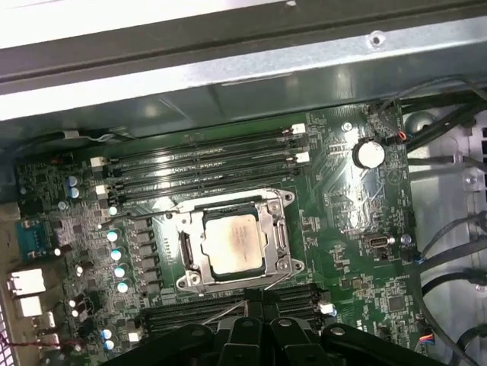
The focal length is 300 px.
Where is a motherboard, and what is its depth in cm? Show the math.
Position in the image: (156, 228)
Edges: (20, 246), (415, 224)
Size in pixels = √((415 - 20)² + (246 - 224)²) = 396 px
Real size ≈ 31.1 cm
Distance = focal length · real size / size in pixels = 300 · 31.1 / 396 = 23.6 cm
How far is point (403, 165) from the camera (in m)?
0.237
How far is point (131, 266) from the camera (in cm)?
24.5
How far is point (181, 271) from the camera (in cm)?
24.4
